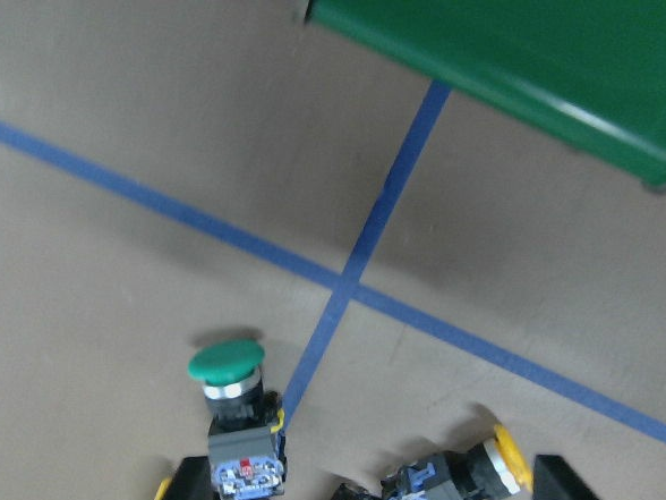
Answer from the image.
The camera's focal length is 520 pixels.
If I'm looking through this camera, how far away is the green-capped button @ <223, 363>? Roughly is fine.
272 millimetres
how far is the green-capped button @ <223, 363> off the gripper centerline, left or right? Roughly is fine.
left: 70 millimetres
